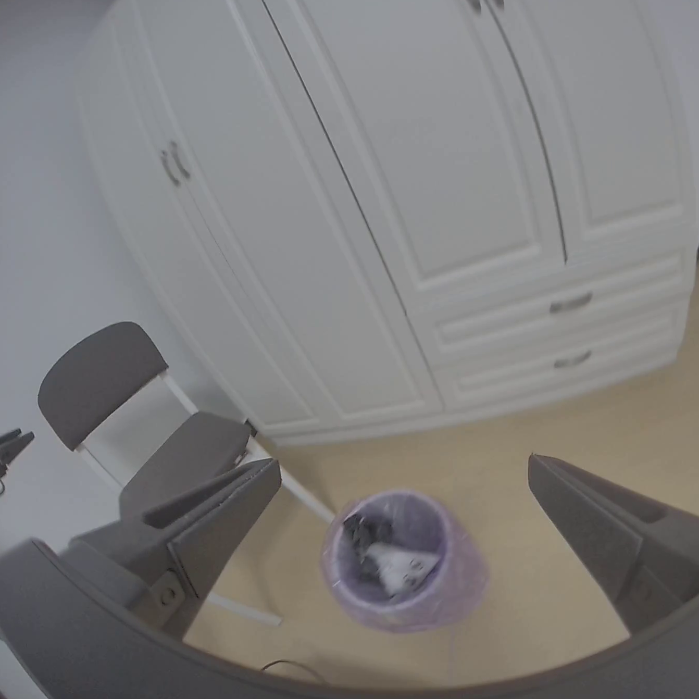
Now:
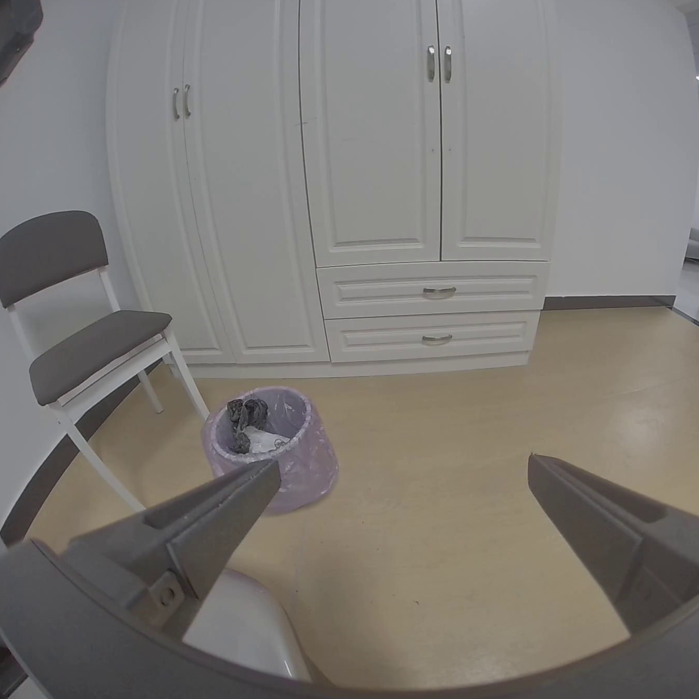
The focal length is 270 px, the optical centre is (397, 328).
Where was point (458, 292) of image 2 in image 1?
[593, 298]
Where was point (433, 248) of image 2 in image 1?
[553, 248]
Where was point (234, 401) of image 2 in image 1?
[349, 518]
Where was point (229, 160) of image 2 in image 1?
[254, 212]
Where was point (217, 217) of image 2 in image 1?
[266, 283]
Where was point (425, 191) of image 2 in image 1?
[526, 172]
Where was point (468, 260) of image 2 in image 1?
[601, 252]
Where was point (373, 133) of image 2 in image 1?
[427, 111]
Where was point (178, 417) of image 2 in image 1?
[289, 497]
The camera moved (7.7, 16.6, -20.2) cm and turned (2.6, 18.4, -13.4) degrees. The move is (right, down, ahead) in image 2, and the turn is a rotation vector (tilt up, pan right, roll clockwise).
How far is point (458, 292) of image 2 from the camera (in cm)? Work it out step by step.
In image 1: (593, 298)
Lens distortion: too large to triangulate
Depth by eye ≈ 89.9 cm
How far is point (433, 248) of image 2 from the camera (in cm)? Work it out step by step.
In image 1: (553, 248)
Lens distortion: too large to triangulate
Depth by eye ≈ 83.2 cm
